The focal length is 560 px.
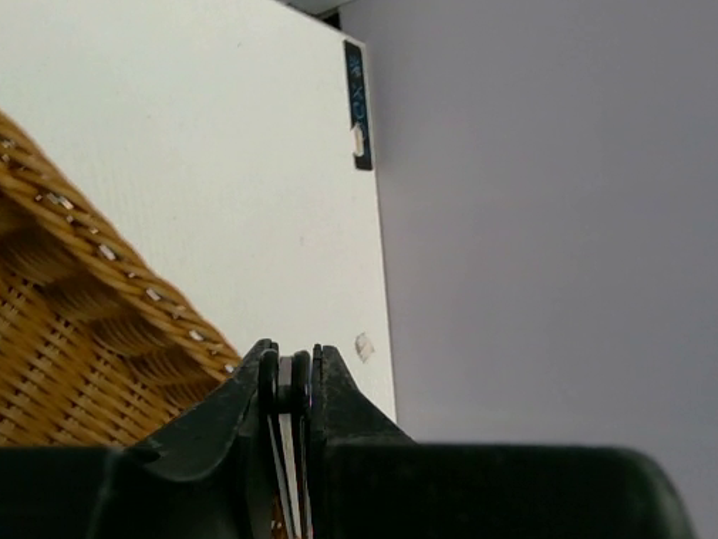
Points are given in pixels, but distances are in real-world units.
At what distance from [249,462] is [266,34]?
1.179ft

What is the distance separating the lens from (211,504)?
6.0cm

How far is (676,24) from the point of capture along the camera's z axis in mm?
409

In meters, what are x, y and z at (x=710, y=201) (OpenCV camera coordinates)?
(0.245, -0.047, 0.408)

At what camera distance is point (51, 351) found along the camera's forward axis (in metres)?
0.23

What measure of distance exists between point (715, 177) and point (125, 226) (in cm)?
39.0

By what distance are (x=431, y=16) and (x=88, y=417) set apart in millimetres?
417

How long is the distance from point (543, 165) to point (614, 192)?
0.185 ft

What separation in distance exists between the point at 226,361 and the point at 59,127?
0.428 feet

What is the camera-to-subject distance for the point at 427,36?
0.49 m

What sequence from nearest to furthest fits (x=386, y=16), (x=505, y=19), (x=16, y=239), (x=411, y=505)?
1. (x=411, y=505)
2. (x=16, y=239)
3. (x=505, y=19)
4. (x=386, y=16)

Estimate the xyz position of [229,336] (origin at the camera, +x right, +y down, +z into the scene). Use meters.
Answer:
(-0.079, 0.041, 0.335)

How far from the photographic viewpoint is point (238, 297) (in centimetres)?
34.4

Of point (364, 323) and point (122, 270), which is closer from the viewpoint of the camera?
point (122, 270)

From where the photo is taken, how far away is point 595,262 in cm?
44.6

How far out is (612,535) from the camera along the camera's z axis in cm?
3.2

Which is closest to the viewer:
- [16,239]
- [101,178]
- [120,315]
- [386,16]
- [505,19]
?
[16,239]

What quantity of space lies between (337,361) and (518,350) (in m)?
0.39

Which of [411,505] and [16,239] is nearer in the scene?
[411,505]

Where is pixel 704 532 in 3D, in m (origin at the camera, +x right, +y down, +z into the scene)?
(0.259, 0.198, 0.427)

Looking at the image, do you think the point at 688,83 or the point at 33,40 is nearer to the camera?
the point at 33,40

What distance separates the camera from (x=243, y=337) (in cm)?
34.7

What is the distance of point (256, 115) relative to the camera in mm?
372
